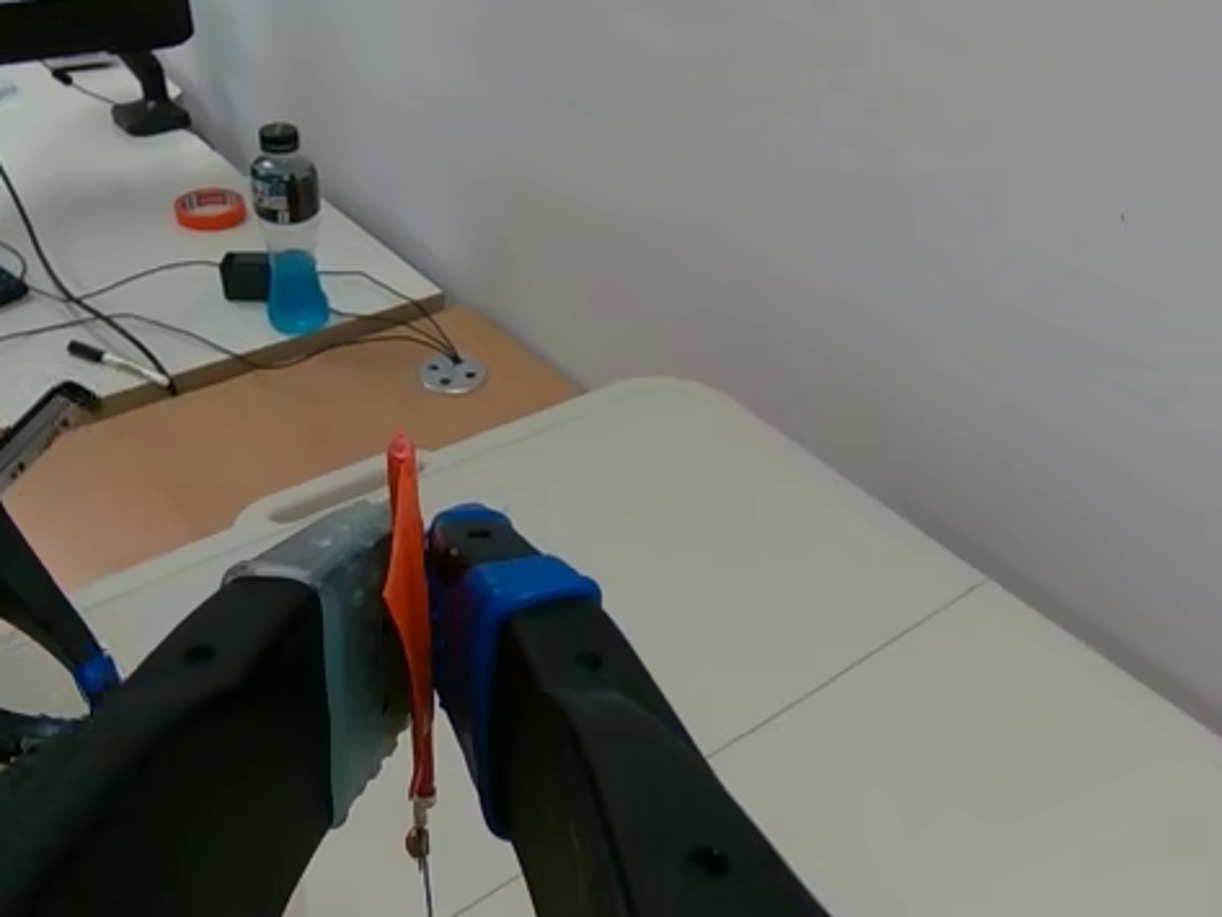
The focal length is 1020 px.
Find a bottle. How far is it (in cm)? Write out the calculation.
Pixel: (285, 176)
Endpoints: (280, 124), (297, 335)
Span in the image = sqrt((297 - 280)**2 + (335 - 124)**2) = 212 px
True span ~ 22.4 cm
Distance = focal length * true span / span in the image = 1020 * 22.4 / 212 = 107.8 cm
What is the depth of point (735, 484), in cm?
63.8
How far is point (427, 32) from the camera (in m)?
1.054
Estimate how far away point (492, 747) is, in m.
0.105
